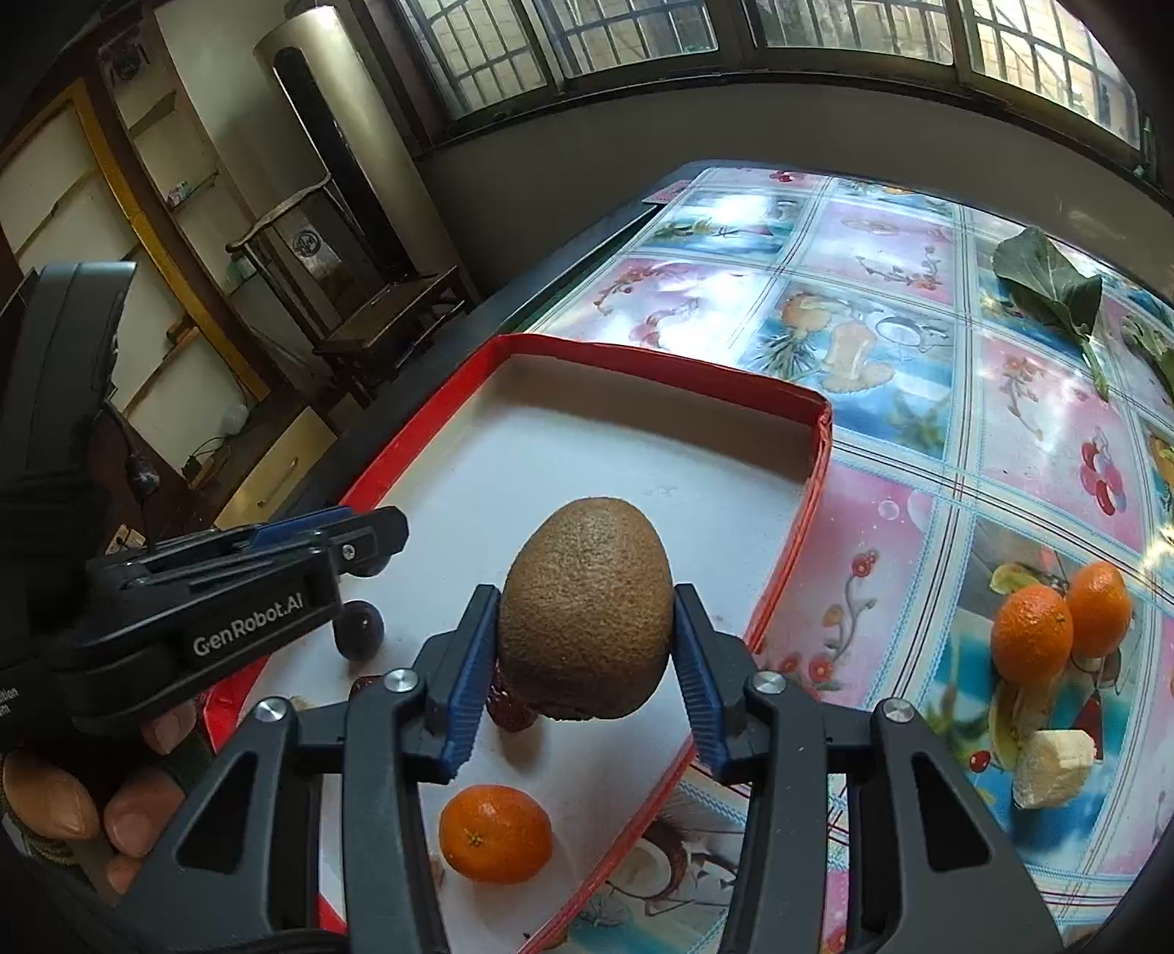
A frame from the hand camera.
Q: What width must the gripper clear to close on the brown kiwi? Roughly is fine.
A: 4 cm
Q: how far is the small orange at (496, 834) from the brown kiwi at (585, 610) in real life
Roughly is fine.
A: 8 cm
